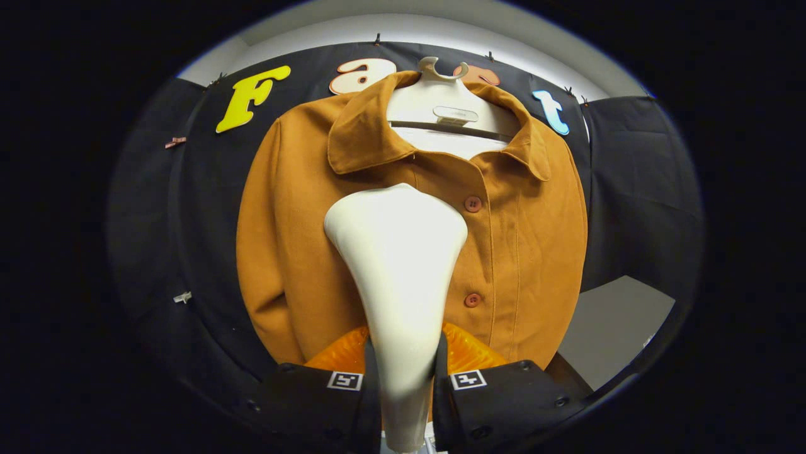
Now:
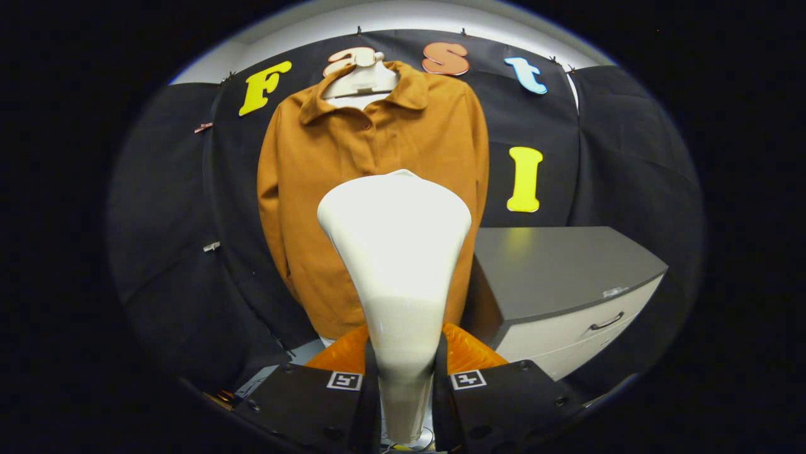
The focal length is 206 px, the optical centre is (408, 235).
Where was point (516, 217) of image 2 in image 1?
hidden
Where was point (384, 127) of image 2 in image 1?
[499, 205]
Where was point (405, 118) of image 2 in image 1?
[524, 192]
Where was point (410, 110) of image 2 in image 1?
[529, 179]
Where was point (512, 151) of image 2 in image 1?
hidden
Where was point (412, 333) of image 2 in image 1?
moved
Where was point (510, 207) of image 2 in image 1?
hidden
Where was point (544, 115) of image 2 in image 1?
hidden
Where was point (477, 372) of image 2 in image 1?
on the gripper
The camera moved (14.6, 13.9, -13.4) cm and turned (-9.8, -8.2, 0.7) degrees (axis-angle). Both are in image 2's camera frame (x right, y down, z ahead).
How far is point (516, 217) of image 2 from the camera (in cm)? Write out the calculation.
In image 1: hidden, so can't triangulate
Estimated depth ≈ 80.3 cm
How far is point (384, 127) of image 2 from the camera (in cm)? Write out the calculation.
In image 1: (499, 205)
Lens distortion: too large to triangulate
Estimated depth ≈ 28.9 cm
